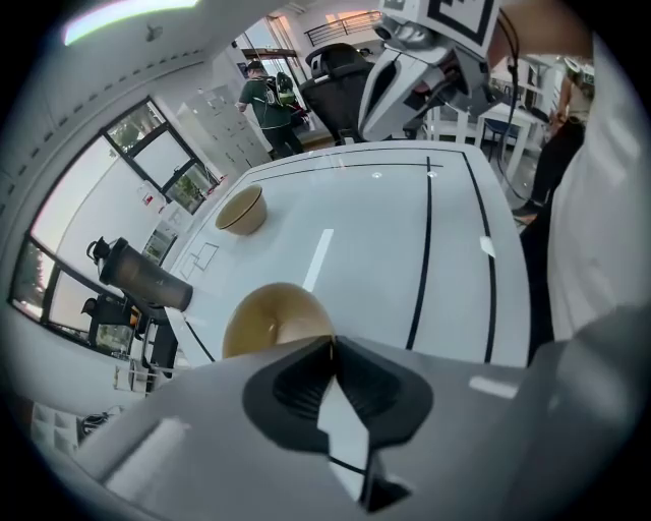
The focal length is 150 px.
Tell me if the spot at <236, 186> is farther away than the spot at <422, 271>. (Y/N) Y
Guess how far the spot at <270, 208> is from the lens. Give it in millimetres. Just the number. 316
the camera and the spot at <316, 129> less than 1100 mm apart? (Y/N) N
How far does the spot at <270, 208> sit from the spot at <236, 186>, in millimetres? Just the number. 337
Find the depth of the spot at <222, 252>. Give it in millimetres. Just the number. 298
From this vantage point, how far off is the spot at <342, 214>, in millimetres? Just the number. 231
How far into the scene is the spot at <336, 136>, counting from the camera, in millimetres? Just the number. 879
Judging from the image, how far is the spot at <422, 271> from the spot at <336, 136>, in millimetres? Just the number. 1118
